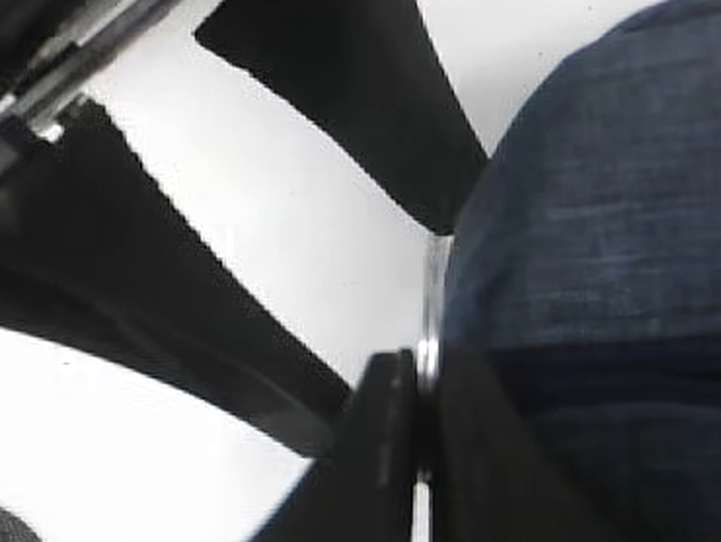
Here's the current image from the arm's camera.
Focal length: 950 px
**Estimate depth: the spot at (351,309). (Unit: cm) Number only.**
33.8

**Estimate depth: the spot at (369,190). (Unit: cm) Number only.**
36.3

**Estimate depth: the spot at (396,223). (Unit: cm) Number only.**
35.4

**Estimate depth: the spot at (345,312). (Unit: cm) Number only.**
33.7

